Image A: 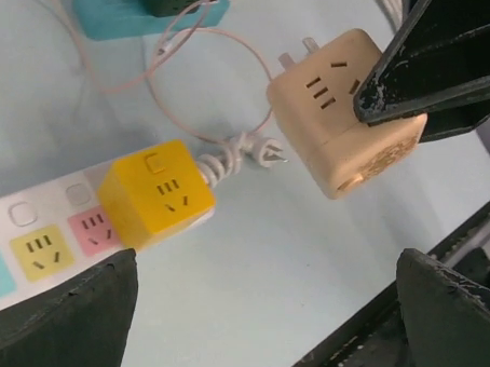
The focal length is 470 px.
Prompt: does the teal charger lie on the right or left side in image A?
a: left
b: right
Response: a: left

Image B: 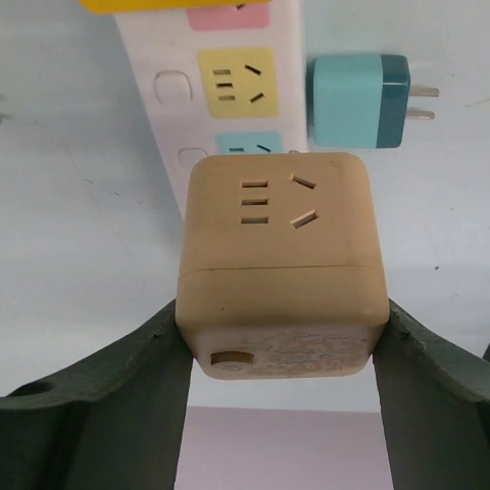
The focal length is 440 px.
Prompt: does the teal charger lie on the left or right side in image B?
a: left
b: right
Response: b: right

